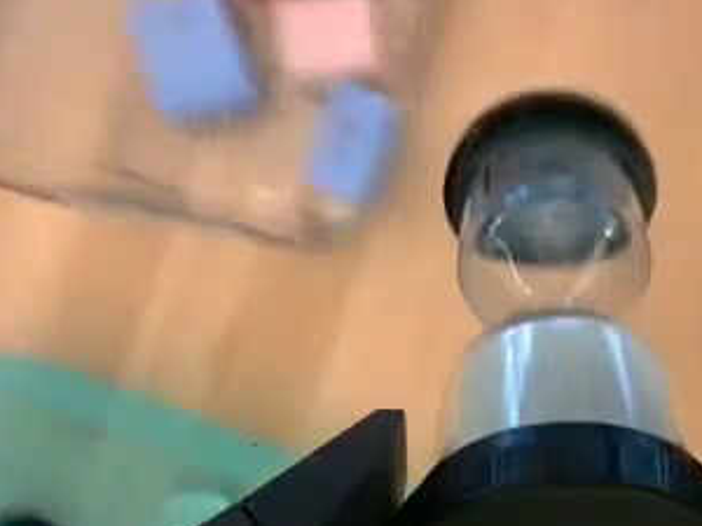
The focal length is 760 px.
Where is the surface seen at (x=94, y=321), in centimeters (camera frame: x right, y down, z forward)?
(-12.6, 3.0, 40.7)

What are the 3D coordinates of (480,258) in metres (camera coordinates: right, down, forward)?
(0.023, -0.001, 0.133)

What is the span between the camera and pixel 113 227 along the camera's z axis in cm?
40.6

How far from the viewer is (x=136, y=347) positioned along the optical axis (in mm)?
404

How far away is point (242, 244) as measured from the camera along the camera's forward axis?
0.395 meters

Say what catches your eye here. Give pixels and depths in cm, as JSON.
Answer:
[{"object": "small sand timer", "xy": [551, 330], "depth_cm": 10.2}]

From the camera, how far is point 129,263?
0.405m

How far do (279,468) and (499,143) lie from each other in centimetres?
27.7

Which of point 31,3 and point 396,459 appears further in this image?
point 31,3

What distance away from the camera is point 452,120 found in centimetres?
37.6

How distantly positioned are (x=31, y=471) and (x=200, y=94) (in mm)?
210

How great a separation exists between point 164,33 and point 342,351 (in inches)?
6.60

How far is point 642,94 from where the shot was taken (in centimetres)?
36.0

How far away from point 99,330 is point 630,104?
0.289 meters

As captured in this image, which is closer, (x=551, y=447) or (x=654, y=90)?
(x=551, y=447)

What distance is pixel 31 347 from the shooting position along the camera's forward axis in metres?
0.413

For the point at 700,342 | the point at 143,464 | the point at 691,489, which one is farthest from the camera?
the point at 143,464

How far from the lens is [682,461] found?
0.080 m
